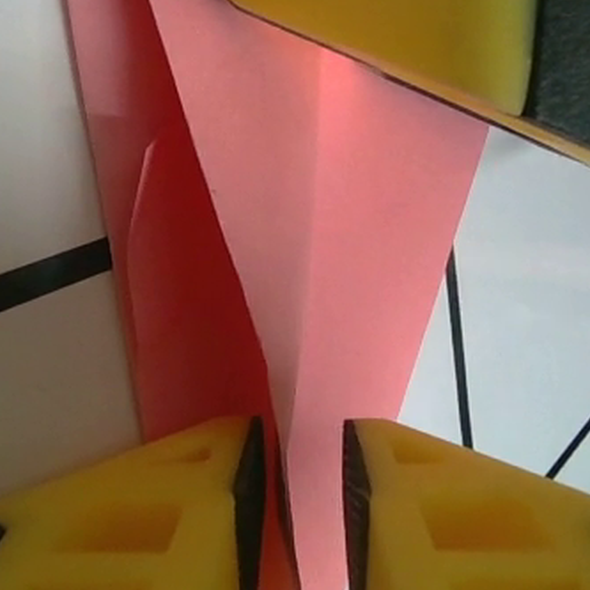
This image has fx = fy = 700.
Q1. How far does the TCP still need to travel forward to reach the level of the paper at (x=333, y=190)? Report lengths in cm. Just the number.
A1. 3.3

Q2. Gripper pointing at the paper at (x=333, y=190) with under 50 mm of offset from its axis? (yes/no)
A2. yes

